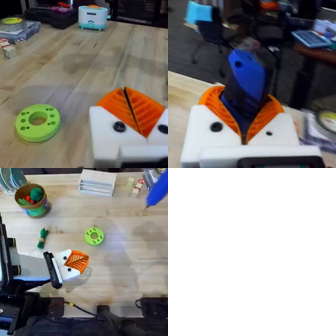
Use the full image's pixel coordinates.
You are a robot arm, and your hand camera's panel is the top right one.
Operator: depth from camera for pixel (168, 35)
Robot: The camera is 3345 millimetres from pixel (168, 35).
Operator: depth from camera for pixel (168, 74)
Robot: The camera is 791 millimetres from pixel (168, 74).
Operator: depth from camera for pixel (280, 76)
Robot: The camera is 2492 millimetres from pixel (280, 76).
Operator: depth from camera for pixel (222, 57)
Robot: The camera is 2787 millimetres from pixel (222, 57).
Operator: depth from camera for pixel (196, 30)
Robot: The camera is 3372 millimetres from pixel (196, 30).
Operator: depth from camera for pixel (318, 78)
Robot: The camera is 2489 millimetres from pixel (318, 78).
